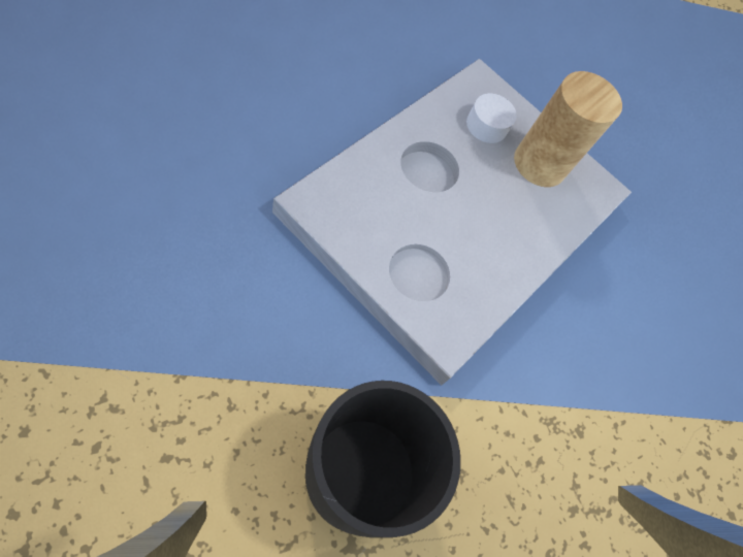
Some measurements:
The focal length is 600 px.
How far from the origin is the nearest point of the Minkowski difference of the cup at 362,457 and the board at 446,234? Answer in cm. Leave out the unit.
2.7
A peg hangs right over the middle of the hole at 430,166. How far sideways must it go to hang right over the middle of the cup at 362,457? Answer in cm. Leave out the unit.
14.2
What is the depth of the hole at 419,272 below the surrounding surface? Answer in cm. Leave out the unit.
0.4
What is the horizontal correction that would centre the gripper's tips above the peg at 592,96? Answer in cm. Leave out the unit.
19.0
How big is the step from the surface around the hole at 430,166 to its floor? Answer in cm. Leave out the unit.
0.8
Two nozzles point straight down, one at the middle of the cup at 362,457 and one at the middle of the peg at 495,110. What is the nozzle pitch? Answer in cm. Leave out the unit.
18.0
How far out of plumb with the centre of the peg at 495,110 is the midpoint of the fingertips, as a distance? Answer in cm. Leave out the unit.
19.6
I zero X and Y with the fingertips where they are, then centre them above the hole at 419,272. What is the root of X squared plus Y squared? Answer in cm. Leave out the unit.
10.3
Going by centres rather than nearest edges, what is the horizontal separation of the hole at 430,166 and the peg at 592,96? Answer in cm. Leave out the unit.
5.9
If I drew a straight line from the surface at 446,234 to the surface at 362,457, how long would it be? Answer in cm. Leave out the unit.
10.4
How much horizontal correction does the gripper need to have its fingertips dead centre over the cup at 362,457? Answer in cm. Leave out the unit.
1.7
